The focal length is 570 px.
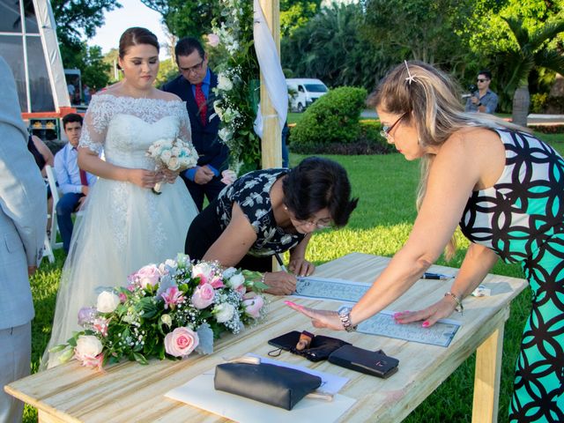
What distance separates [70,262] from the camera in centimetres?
377

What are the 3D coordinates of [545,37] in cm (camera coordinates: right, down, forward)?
(762, -504, 1650)

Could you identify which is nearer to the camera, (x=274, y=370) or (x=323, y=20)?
(x=274, y=370)

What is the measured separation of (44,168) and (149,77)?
119 inches

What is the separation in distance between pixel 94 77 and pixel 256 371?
113 feet

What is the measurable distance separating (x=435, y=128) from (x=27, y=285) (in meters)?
1.71

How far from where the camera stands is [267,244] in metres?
2.90

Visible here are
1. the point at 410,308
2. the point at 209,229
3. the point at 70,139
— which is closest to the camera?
the point at 410,308

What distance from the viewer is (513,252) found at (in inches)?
80.8

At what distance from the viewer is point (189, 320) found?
199cm

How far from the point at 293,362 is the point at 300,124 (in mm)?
13881

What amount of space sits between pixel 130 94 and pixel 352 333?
2371 mm

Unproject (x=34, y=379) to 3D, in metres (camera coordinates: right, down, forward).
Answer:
(-0.78, 0.53, 1.80)

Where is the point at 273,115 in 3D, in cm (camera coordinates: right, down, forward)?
(-6, -70, 419)

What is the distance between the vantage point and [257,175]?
9.52 ft

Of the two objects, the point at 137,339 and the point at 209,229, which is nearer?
the point at 137,339

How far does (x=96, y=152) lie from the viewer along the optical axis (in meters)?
3.73

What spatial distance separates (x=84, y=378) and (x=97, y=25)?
108 ft

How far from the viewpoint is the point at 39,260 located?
2.45 metres

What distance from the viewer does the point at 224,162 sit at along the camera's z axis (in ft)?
15.0

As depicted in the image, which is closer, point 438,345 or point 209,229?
point 438,345

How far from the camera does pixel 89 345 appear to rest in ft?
5.98

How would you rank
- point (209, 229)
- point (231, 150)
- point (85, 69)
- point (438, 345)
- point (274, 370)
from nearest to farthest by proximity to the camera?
point (274, 370) → point (438, 345) → point (209, 229) → point (231, 150) → point (85, 69)
